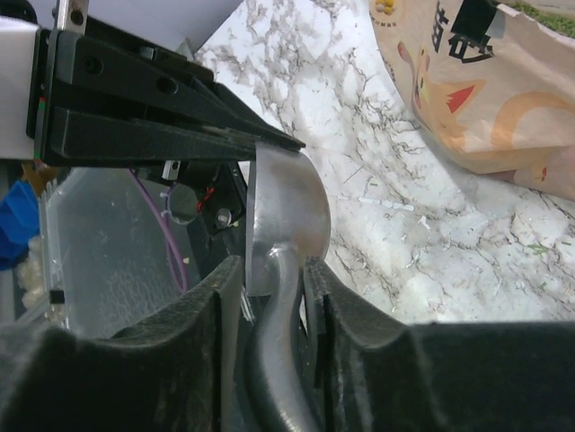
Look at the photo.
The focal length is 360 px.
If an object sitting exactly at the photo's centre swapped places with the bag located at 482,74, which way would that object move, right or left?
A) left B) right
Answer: B) right
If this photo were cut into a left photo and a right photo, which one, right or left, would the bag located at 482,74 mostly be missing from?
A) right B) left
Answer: B) left
